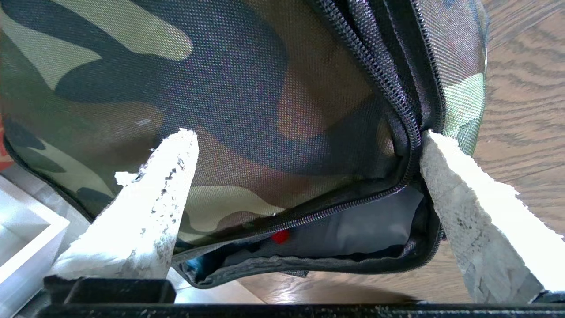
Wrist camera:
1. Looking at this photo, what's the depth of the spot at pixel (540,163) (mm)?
244 millimeters
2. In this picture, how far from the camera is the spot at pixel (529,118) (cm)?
22.6 centimeters
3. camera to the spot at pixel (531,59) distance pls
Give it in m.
0.202 meters
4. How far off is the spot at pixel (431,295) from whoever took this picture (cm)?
42.3 centimeters
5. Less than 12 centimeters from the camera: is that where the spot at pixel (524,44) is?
no
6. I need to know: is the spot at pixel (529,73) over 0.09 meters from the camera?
yes
